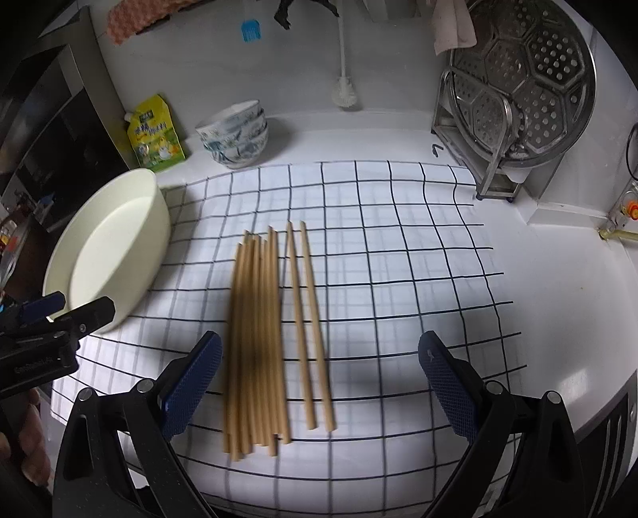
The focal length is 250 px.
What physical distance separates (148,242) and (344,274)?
0.241 meters

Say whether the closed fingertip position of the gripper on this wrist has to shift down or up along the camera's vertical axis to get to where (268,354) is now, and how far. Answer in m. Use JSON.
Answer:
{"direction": "down", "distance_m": 0.042}

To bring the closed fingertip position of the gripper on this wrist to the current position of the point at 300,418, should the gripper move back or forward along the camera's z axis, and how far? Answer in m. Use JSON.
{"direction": "forward", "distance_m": 0.063}

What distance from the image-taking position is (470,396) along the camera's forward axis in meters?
0.061

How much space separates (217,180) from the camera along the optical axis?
0.346 metres

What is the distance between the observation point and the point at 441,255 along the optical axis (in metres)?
0.263

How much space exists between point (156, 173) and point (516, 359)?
71.9cm

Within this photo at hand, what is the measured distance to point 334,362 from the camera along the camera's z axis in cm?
21.8

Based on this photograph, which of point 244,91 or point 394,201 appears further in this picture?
point 244,91

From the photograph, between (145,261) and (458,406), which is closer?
(458,406)

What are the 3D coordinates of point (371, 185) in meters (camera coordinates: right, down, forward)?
(0.070, -0.119, 0.319)

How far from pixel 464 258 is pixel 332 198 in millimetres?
189

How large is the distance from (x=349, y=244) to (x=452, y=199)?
0.568ft

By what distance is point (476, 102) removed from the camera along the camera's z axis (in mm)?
255

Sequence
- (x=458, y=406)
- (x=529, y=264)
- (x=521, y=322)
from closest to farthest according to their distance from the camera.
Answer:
(x=458, y=406) → (x=521, y=322) → (x=529, y=264)

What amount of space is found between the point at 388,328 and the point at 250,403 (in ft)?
0.494

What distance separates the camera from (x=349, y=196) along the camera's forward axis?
0.323 metres

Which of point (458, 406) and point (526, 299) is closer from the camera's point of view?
point (458, 406)

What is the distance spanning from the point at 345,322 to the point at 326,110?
40.4 cm

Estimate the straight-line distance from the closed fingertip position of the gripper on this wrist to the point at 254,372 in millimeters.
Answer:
123

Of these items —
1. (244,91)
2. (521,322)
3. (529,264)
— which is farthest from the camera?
(244,91)

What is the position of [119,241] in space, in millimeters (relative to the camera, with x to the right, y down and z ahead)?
(-330, -50, 300)

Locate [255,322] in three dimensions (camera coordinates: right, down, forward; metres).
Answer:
(-0.066, 0.052, 0.240)

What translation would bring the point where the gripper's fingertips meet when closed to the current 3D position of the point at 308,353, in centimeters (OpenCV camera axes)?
(-1.3, 4.1, 9.5)

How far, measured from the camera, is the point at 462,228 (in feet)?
0.920

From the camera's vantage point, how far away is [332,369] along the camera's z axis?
0.702 ft

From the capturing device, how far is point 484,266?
0.817 feet
